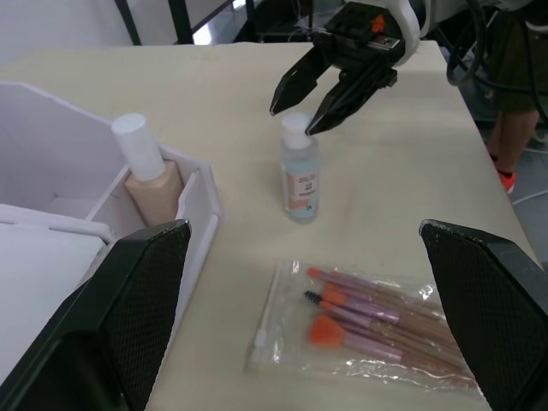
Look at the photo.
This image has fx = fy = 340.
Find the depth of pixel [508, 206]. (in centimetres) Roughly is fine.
31cm
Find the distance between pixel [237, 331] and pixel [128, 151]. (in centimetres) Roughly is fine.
15cm
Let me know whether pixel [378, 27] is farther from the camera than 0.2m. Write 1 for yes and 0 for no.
1
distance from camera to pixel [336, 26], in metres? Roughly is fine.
0.28m
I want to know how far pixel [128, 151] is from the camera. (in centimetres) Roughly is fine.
24cm
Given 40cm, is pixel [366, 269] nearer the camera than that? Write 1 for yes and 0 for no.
1
